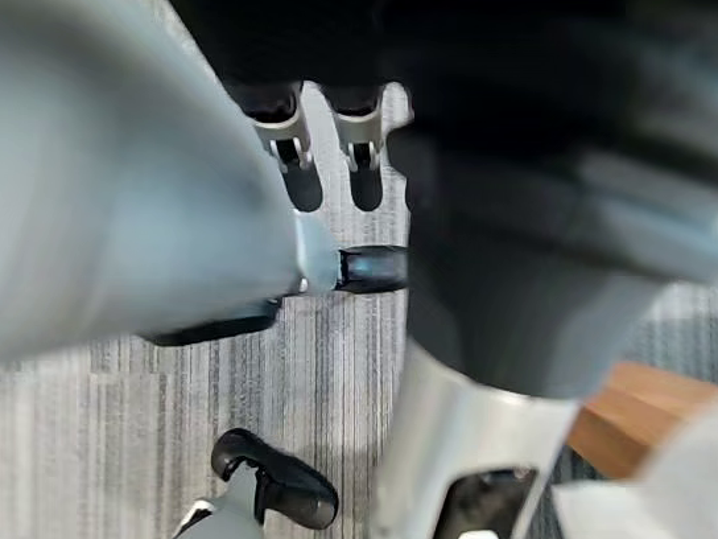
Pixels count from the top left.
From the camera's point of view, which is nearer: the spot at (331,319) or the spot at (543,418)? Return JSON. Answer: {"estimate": "spot at (543,418)"}
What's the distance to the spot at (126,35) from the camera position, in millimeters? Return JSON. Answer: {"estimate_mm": 130}
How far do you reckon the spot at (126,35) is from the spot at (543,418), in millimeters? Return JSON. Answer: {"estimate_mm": 161}
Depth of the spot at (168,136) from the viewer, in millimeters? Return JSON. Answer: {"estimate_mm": 149}
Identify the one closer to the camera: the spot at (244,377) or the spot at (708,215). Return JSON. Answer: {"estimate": "spot at (708,215)"}
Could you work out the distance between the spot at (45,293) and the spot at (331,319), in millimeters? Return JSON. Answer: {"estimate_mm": 500}
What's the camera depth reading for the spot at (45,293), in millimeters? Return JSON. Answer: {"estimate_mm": 119}
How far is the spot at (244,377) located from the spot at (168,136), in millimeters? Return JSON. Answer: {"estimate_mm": 540}
